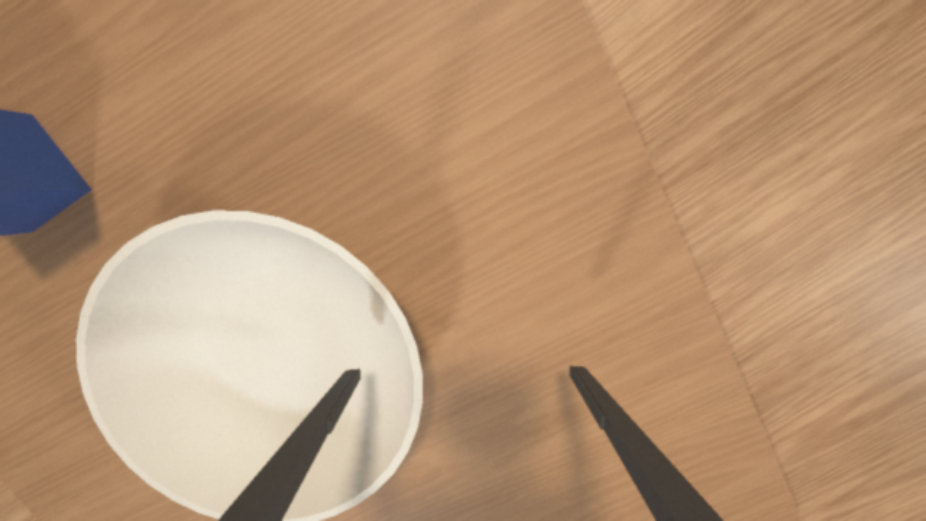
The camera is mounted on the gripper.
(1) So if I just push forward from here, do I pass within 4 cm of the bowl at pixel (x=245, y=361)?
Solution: No.
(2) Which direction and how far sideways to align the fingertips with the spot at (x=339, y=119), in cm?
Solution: About 5 cm left, I think.
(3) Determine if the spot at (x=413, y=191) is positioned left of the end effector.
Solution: Yes.
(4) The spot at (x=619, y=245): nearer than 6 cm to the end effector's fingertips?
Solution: No.
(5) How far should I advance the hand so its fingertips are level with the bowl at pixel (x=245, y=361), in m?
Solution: That'd be 0.02 m.
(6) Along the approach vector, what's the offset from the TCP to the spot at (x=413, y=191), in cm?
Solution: I'd say 2 cm.
